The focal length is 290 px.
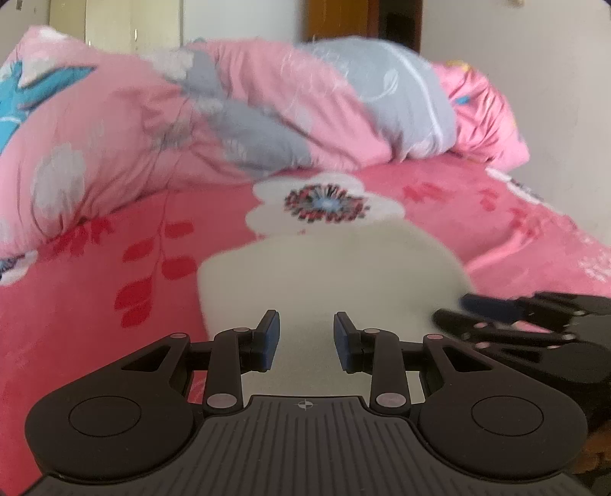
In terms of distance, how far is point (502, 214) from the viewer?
0.451 metres

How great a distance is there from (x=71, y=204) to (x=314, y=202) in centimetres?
37.0

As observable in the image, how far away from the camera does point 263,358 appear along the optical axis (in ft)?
0.316

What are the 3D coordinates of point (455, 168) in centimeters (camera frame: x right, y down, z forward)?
(36.0, -21.0, 60.9)

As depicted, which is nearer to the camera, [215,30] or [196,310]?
[196,310]

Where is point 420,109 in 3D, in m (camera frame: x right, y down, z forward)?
(0.224, -0.285, 0.482)

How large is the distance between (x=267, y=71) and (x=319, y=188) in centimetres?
22.4

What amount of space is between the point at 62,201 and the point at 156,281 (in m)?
0.197

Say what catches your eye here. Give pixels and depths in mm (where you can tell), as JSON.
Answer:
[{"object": "white garment", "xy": [332, 275]}, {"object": "pink flowered bedsheet", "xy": [95, 305], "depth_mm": 252}]

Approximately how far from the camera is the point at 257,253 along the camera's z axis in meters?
0.260

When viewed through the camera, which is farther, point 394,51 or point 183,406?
point 394,51

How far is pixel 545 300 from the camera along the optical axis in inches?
6.22

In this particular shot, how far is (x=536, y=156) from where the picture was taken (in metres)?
1.001

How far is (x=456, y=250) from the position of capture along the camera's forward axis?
0.346 m

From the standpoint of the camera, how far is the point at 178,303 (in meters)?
0.266

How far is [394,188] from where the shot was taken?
1.624 ft

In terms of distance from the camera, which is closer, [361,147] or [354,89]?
[354,89]

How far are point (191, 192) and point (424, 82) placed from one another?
0.491 metres
